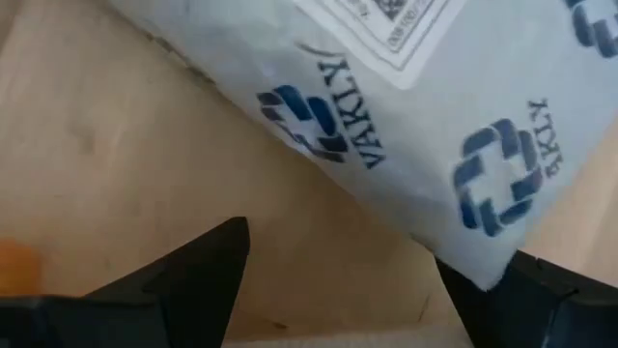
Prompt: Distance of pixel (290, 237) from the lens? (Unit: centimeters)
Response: 12 cm

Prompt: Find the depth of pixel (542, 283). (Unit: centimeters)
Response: 6 cm

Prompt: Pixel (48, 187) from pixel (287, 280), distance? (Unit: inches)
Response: 4 in

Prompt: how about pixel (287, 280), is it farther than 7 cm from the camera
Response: yes

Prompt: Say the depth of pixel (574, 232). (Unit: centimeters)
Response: 14 cm

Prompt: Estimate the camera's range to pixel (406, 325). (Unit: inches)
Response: 5 in

